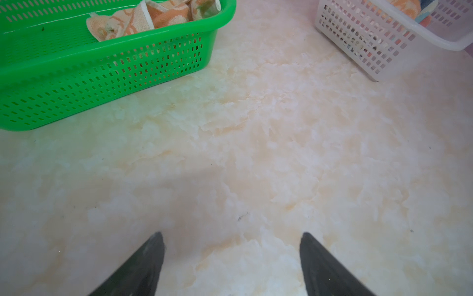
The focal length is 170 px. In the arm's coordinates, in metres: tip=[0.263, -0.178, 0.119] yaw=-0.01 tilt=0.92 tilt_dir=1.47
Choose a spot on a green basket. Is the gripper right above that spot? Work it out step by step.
Green basket: pixel (56, 84)
Going straight down, the gripper lands at: (218, 238)
Offset right in the picture ≈ -0.181 m
Offset up in the picture ≈ 0.142 m
Picture right, in the arm's axes = (cos(yaw), sin(yaw)) = (cos(-0.01), sin(-0.01)) = (1.000, -0.010)
Picture up, in the arm's axes = (-sin(yaw), cos(yaw)) = (0.010, 1.000)
Move = offset right * picture right + offset up * picture up = -0.181 * (1.000, -0.010) + 0.142 * (0.010, 1.000) = (-0.180, 0.144) m
Target = tip + move = (0.263, -0.178) + (-0.180, 0.144) = (0.083, -0.034) m
Distance to move = sqrt((-0.180)^2 + 0.144^2) = 0.231 m
Lined up (within 0.02 m)? 0.231 >= 0.02, so no
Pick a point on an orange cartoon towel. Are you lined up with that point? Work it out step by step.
Orange cartoon towel: pixel (142, 20)
Going straight down, the gripper lands at: (218, 238)
Offset right in the picture ≈ -0.103 m
Offset up in the picture ≈ 0.227 m
Picture right, in the arm's axes = (cos(yaw), sin(yaw)) = (cos(-0.01), sin(-0.01)) = (1.000, -0.010)
Picture up, in the arm's axes = (-sin(yaw), cos(yaw)) = (0.010, 1.000)
Move = offset right * picture right + offset up * picture up = -0.103 * (1.000, -0.010) + 0.227 * (0.010, 1.000) = (-0.101, 0.228) m
Target = tip + move = (0.263, -0.178) + (-0.101, 0.228) = (0.162, 0.050) m
Distance to move = sqrt((-0.101)^2 + 0.228^2) = 0.249 m
Lined up (within 0.02 m)? 0.249 >= 0.02, so no
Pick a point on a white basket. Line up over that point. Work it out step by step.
White basket: pixel (385, 41)
Going straight down, the gripper lands at: (218, 238)
Offset right in the picture ≈ 0.271 m
Offset up in the picture ≈ 0.274 m
Picture right, in the arm's axes = (cos(yaw), sin(yaw)) = (cos(-0.01), sin(-0.01)) = (1.000, -0.010)
Picture up, in the arm's axes = (-sin(yaw), cos(yaw)) = (0.010, 1.000)
Move = offset right * picture right + offset up * picture up = 0.271 * (1.000, -0.010) + 0.274 * (0.010, 1.000) = (0.274, 0.271) m
Target = tip + move = (0.263, -0.178) + (0.274, 0.271) = (0.537, 0.093) m
Distance to move = sqrt(0.274^2 + 0.271^2) = 0.385 m
Lined up to begin with (within 0.02 m)? 0.385 >= 0.02, so no
